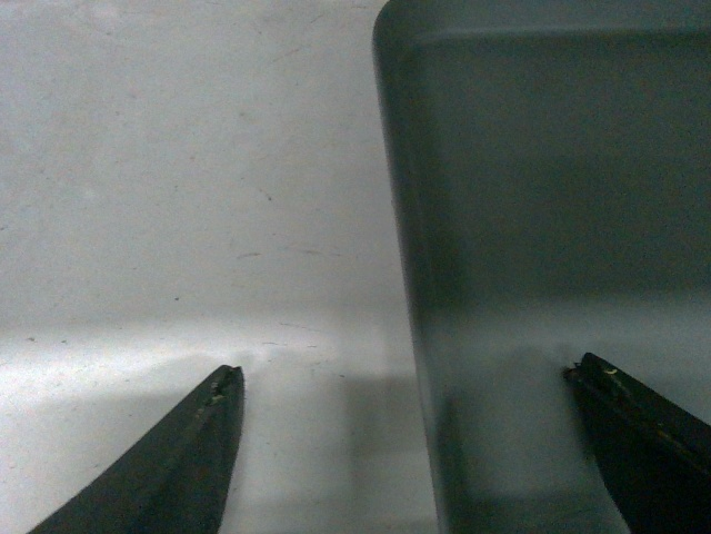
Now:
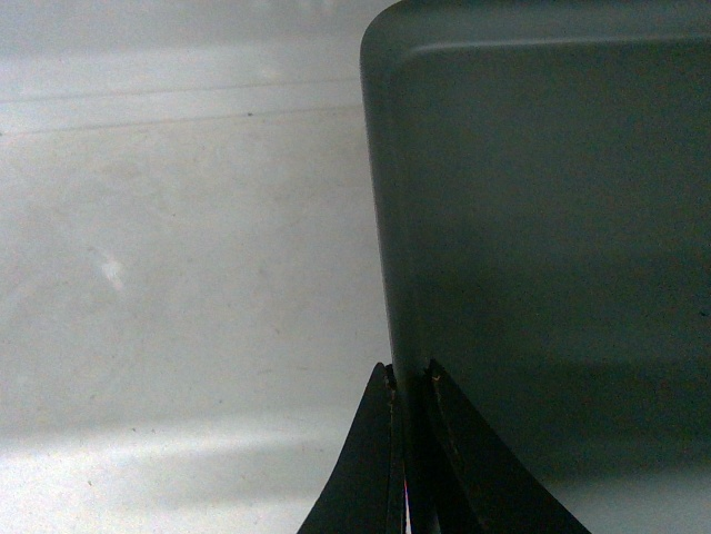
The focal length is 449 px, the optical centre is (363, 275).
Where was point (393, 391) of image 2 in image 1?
on the gripper
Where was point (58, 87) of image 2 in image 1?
out of view
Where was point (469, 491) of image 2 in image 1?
on the gripper
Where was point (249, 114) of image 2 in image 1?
out of view
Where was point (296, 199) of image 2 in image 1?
[293, 22]
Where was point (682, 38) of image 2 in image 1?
out of view
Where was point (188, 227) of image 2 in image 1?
[130, 53]
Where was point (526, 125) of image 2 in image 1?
out of view
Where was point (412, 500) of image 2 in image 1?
on the gripper
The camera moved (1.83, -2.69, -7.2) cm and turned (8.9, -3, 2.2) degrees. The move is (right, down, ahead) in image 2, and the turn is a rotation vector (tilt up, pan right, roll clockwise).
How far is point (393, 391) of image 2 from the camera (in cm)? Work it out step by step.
Match in image 1: it moves with the camera, so can't triangulate
Depth by eye: about 8.6 cm
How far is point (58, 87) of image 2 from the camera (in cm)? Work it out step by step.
Match in image 1: out of view, so can't triangulate
Depth by eye: about 28.6 cm
